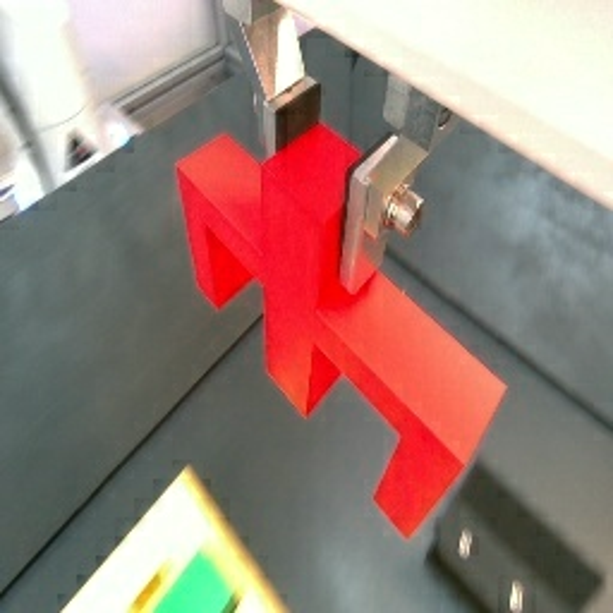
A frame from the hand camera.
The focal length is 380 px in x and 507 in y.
What's the length of the vector from point (240, 365) to point (590, 549)? Report lengths in cm. 38.5
Tell me how far it is between point (317, 425) and point (262, 355). Report lengths in cm. 9.7
Is point (34, 156) nearer to the camera than point (590, 549), or the other way round? point (590, 549)
which one is more distant point (240, 365) or point (49, 511) point (240, 365)
am i right that point (180, 518) is further from camera than point (262, 355) nope
What's the distance to point (317, 425) from the camera position? Report lengths in cm. 42.1
